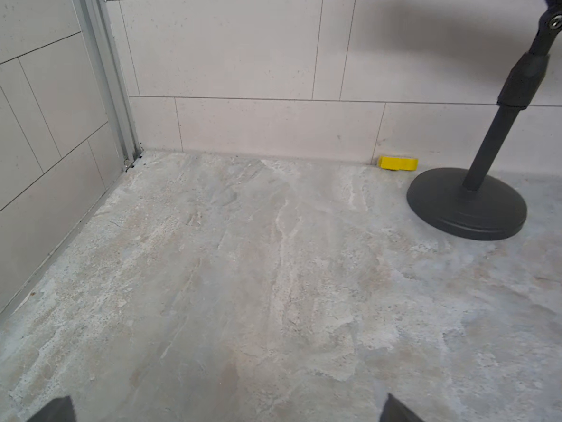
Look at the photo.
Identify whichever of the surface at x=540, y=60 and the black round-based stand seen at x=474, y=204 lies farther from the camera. black round-based stand seen at x=474, y=204
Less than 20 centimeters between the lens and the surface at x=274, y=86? nope
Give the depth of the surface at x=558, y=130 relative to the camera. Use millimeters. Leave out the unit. 441
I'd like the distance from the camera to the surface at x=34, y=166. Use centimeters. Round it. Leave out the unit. 34
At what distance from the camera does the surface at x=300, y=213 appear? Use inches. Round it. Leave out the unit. 15
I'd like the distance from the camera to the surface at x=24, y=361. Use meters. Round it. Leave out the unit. 0.23
